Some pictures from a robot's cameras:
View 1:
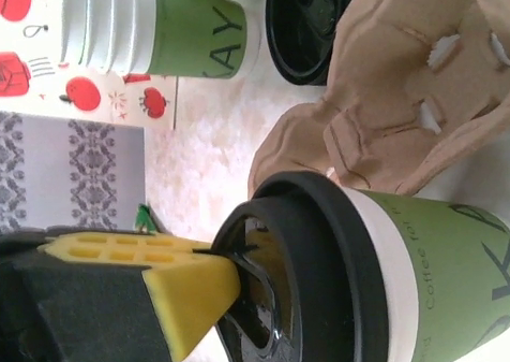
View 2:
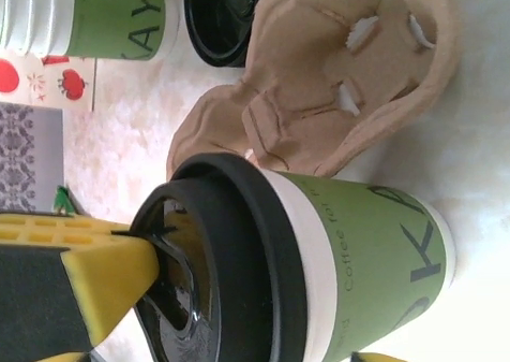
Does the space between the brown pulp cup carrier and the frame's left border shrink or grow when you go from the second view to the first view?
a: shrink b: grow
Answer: b
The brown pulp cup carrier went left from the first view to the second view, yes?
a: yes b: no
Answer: a
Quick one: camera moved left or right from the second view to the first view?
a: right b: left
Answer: b
